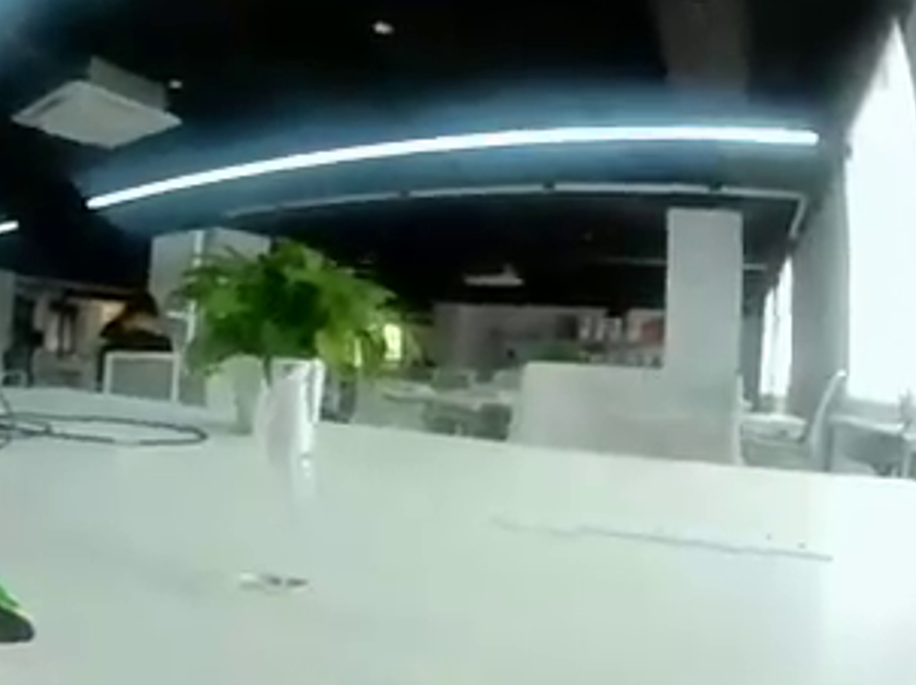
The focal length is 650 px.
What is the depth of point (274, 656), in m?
0.24
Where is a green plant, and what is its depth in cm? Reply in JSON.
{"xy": [277, 301], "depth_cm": 91.1}
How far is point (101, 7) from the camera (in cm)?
257.5
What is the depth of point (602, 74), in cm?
311.5
